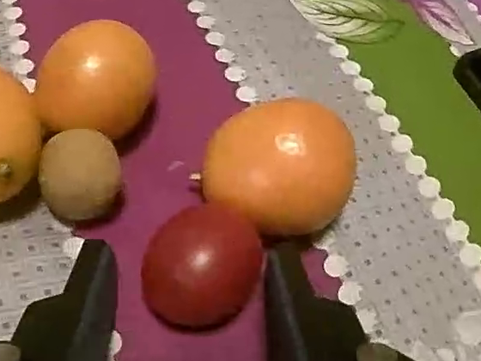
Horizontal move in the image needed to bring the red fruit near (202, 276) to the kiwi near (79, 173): left.
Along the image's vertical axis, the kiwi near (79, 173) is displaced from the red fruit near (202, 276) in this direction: up.
